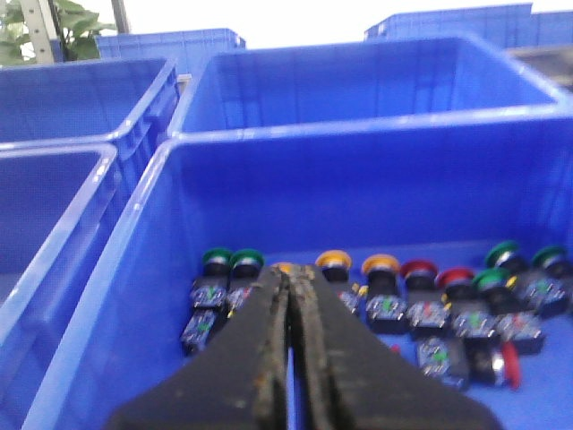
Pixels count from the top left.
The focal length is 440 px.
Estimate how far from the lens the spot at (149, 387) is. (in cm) Approximately 32.1 cm
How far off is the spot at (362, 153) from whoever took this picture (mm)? Approximately 440 mm
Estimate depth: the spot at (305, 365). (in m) Approximately 0.080 m
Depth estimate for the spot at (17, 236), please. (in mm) Approximately 477 mm
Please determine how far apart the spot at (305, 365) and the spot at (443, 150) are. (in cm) Approximately 40.1 cm
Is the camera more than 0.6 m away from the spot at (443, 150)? No
